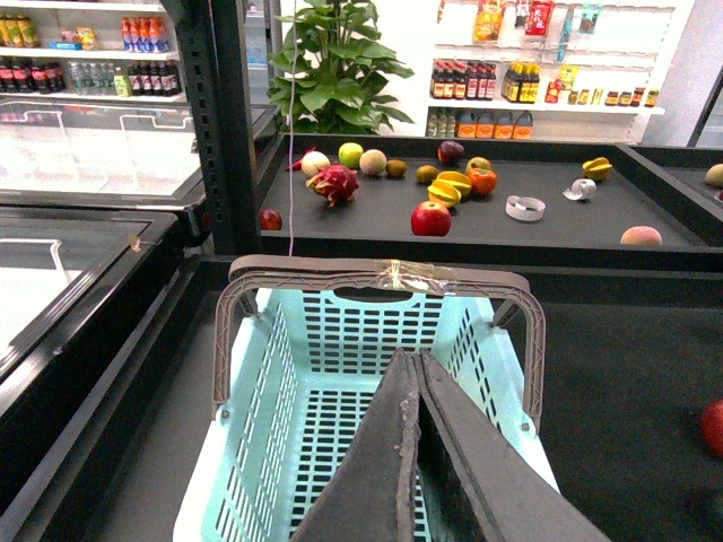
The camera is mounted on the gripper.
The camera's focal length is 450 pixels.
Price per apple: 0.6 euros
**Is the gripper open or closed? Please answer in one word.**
Closed

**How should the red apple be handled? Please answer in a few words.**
Grip gently to avoid bruising

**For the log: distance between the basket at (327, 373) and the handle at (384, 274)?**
Best guess: 35.5 cm.

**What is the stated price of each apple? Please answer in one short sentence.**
The stated price is 0.6 euros per apple.

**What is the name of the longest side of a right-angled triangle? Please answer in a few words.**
The hypotenuse

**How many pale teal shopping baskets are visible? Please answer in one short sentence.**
There is one pale teal shopping basket.

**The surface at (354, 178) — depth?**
It's about 124.7 cm away.

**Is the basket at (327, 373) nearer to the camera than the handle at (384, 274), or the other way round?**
The handle sits closer.

